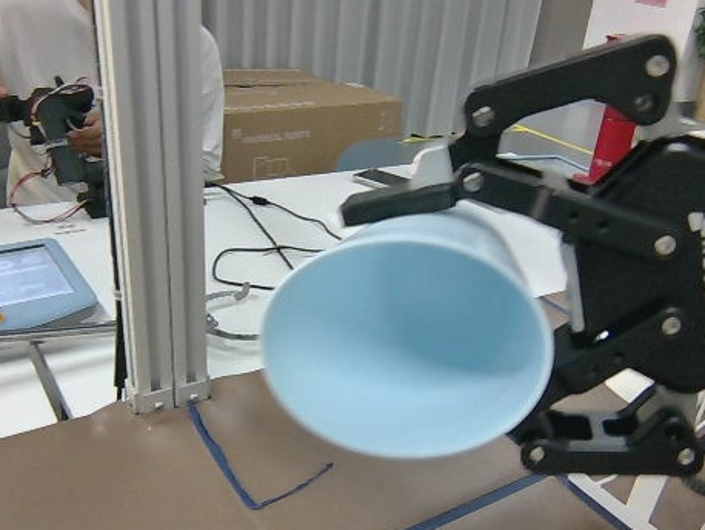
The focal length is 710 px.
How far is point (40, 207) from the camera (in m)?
1.179
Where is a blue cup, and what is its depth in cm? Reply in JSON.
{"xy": [407, 339], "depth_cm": 23.5}
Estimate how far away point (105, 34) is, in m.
0.456
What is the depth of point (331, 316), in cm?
22.6
